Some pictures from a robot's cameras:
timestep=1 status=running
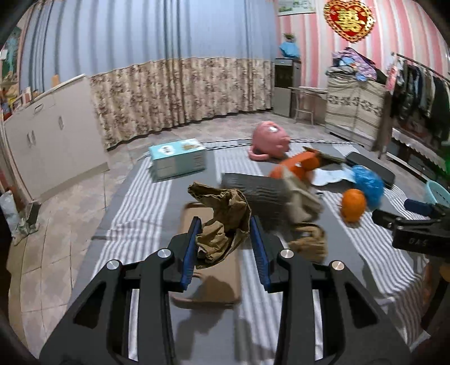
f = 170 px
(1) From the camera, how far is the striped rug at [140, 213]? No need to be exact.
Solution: The camera is 24 cm from the striped rug at [140, 213].
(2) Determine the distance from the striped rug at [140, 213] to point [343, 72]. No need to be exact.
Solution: Around 236 cm.
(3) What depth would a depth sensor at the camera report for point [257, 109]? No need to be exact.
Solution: About 280 cm from the camera.
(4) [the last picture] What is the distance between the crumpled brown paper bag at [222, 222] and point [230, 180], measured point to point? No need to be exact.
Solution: Looks like 8 cm.
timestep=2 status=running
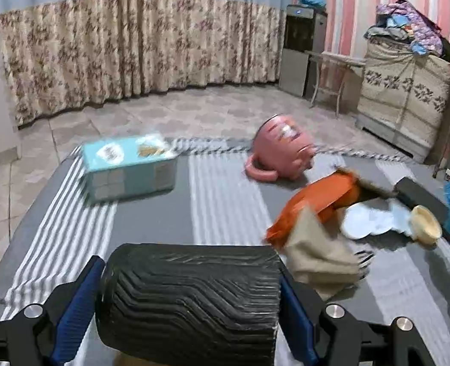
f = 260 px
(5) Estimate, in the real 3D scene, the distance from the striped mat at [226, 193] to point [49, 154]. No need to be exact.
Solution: Close to 139 cm.
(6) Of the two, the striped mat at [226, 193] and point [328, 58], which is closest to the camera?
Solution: The striped mat at [226, 193].
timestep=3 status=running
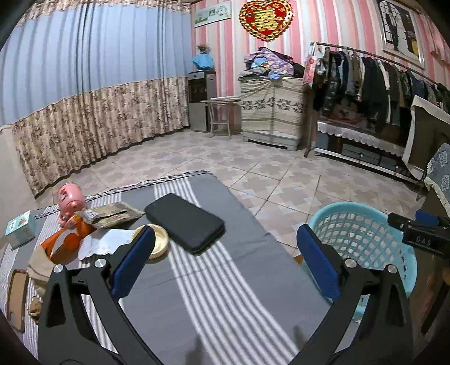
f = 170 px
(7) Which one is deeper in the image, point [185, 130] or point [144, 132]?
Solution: Point [185, 130] lies farther out.
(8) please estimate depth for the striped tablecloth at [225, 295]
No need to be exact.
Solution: Depth: 18 cm.
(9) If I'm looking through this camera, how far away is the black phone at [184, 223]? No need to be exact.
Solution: Approximately 28 cm.
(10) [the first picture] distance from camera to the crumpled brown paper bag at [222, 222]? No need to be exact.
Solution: Its depth is about 13 cm.
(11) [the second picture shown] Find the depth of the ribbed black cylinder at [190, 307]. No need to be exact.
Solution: Its depth is about 8 cm.
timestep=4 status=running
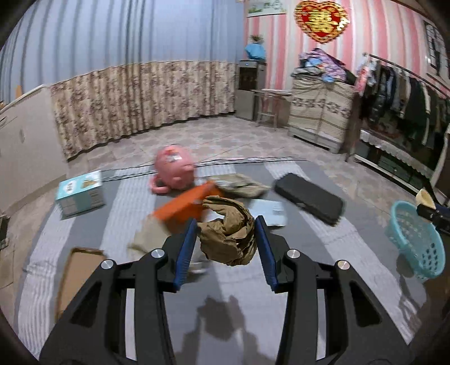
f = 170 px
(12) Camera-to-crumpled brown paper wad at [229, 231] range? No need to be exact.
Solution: The crumpled brown paper wad at [229, 231] sits about 11 cm away.
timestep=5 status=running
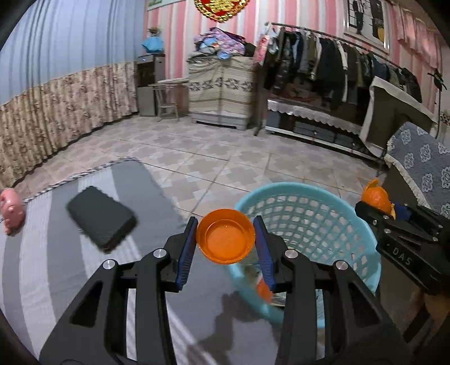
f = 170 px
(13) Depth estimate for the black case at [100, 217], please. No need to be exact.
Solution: I'd say 21 cm.
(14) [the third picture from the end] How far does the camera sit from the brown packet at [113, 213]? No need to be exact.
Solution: Estimated at 28 cm.
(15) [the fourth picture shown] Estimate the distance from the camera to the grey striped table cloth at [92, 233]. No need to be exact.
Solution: About 22 cm.
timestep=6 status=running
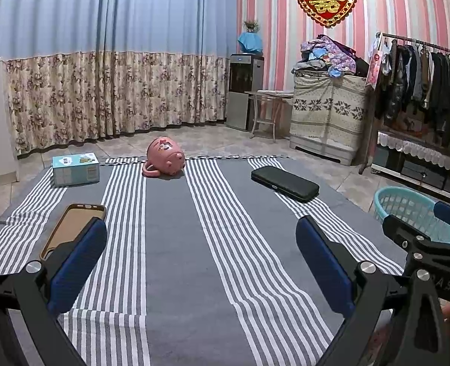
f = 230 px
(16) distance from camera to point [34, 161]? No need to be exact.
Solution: Somewhere near 153 cm.
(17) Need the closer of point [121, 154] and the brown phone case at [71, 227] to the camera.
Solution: The nearer one is the brown phone case at [71, 227].
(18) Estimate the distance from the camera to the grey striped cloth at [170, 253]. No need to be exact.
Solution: Roughly 30 cm.
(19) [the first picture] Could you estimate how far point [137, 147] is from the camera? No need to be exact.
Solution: Estimated at 173 cm.
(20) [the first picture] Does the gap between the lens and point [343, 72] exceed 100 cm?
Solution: yep
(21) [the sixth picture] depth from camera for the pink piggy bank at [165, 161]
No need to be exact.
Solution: Looks like 49 cm.
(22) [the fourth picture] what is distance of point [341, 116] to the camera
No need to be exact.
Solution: Approximately 154 cm.
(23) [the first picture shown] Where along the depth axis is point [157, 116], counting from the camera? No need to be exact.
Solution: About 197 cm.
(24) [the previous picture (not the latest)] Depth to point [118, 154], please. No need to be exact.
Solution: Roughly 140 cm from the viewpoint.
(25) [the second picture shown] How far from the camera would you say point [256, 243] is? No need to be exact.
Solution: Around 26 cm.
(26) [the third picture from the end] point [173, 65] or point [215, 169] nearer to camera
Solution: It's point [215, 169].
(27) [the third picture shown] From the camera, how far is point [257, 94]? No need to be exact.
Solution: Maybe 184 cm.
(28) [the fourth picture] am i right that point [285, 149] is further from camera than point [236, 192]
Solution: yep
